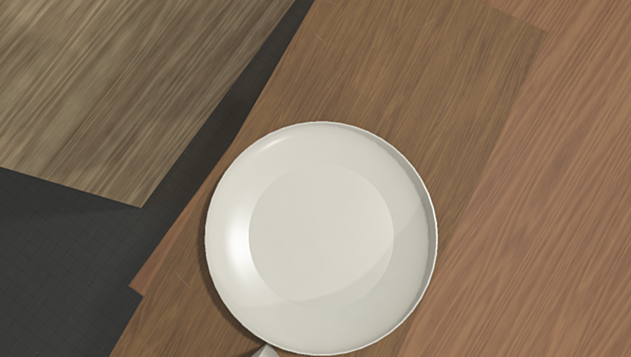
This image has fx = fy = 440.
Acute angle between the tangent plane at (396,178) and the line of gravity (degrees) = 63
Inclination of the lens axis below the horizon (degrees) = 79
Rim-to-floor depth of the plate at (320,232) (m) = 0.03
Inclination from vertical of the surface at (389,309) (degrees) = 62
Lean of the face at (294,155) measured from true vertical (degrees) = 70
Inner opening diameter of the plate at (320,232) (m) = 0.27
